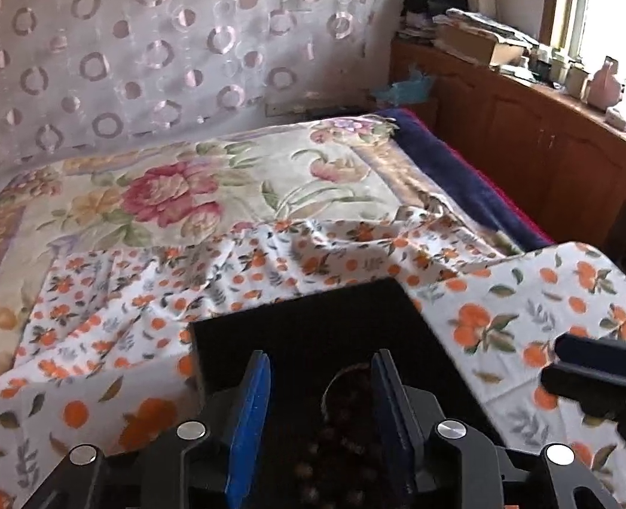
From point (491, 84), how far is point (382, 316), in meters? Roughly is fine. About 1.54m
Say the depth of point (164, 249). Give it in meters. Roughly is fine. About 0.74m
How far is point (241, 16) from where the picture was taken, in meters? Roughly is fine. About 1.51m
Distance of point (491, 84) from camera < 0.7m? No
Report the depth value at point (382, 316). Give it in meters. Roughly is fine. About 0.22m
What depth does the camera see point (416, 444) at, in meters? Roughly is fine. About 0.07m
